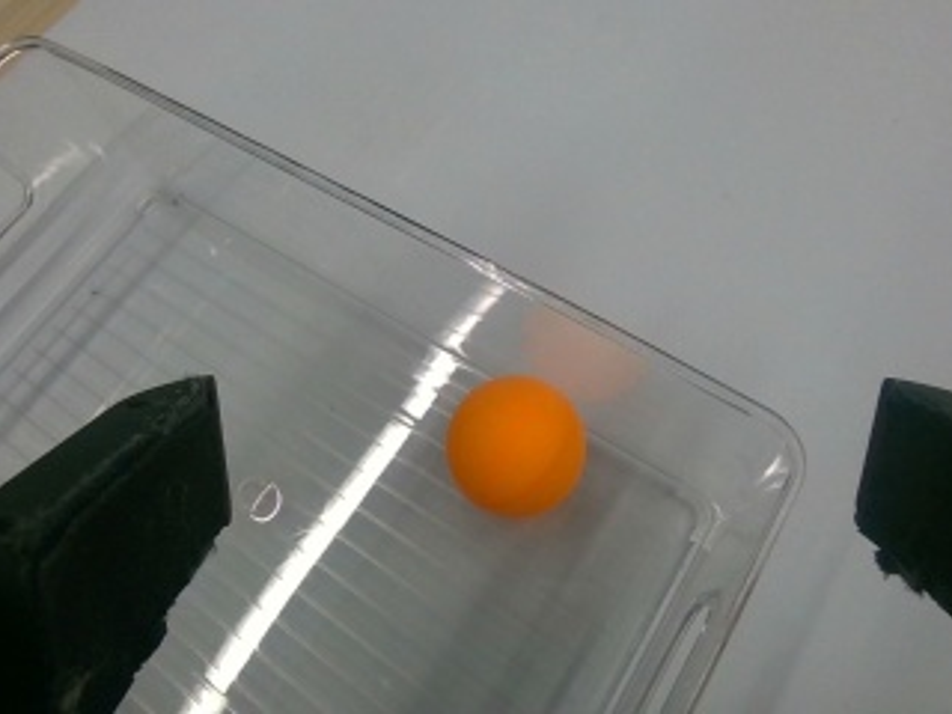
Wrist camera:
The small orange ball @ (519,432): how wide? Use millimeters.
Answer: 37 mm
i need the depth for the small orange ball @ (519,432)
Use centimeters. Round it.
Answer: Approximately 17 cm.
